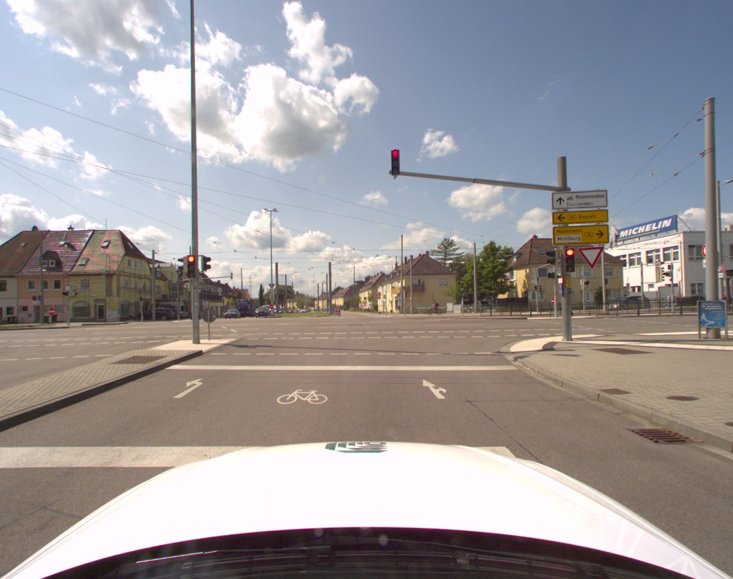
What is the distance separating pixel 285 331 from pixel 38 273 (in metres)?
47.7

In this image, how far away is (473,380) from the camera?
7414 mm

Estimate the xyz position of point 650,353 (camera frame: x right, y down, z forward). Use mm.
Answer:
(7018, 1583, 9552)

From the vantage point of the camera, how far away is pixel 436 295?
210 ft

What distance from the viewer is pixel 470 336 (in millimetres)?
15524

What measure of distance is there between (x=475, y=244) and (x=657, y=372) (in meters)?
43.3

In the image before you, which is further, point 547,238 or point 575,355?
point 547,238

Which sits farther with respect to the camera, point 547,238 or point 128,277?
point 128,277

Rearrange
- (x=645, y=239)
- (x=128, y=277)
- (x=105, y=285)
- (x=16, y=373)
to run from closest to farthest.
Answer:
(x=16, y=373) → (x=105, y=285) → (x=128, y=277) → (x=645, y=239)

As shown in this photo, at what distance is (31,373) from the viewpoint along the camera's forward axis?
798 centimetres

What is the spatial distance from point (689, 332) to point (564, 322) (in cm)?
625

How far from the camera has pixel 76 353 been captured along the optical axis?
11702 millimetres

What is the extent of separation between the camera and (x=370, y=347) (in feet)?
39.9

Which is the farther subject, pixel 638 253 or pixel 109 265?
pixel 638 253

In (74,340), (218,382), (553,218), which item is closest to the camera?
(218,382)

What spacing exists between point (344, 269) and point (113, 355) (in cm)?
3389

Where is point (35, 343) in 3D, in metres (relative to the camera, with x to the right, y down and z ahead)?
(-14.14, 2.28, 15.35)

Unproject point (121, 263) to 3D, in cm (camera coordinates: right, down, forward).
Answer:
(-3286, -342, 4904)

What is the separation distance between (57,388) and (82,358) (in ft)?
17.5

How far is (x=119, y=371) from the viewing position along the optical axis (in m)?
7.33

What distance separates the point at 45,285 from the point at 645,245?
84.3m

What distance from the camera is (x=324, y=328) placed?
19028 millimetres

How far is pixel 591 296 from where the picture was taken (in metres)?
50.5
